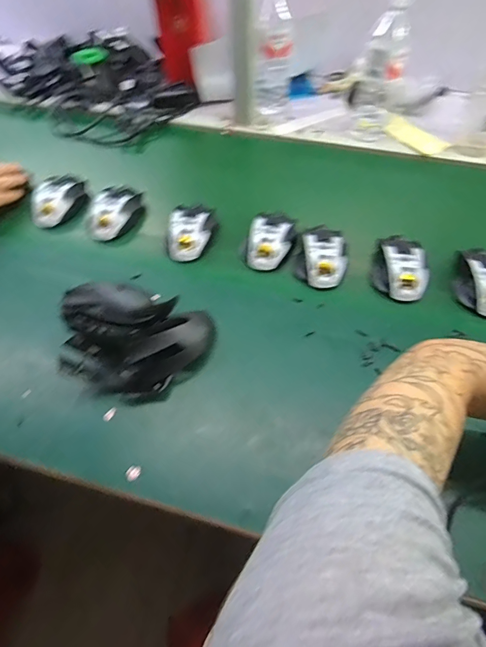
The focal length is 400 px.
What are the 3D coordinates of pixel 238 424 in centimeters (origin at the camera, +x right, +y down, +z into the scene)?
(-0.5, 11.5, 46.0)

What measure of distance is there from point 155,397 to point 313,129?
65.1 cm

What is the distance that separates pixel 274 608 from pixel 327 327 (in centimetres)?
41.3

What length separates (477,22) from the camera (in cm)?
97.8

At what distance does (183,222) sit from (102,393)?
11.25 inches

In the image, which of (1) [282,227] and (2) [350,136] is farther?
(2) [350,136]

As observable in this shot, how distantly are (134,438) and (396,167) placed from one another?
0.689 metres

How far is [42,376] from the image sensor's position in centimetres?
48.9

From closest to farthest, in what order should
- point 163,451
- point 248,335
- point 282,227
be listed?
point 163,451, point 248,335, point 282,227

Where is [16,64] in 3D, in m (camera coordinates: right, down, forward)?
(-0.552, -0.632, 0.982)

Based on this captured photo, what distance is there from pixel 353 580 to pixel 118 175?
2.717 ft

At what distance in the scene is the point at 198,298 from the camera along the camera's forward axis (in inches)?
21.98

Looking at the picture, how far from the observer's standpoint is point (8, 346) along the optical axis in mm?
518

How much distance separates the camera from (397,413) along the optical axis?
0.250 m

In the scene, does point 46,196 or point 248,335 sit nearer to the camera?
point 248,335

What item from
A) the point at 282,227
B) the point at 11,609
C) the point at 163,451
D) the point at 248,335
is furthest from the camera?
the point at 11,609

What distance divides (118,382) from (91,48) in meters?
0.818

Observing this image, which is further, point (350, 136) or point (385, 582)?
point (350, 136)

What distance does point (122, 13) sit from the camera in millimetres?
1057

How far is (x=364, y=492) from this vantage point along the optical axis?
0.174 m

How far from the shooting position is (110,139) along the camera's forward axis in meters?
0.811

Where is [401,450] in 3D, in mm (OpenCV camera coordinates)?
(84, 67, 214)

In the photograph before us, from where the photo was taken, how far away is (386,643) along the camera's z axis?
0.412 ft
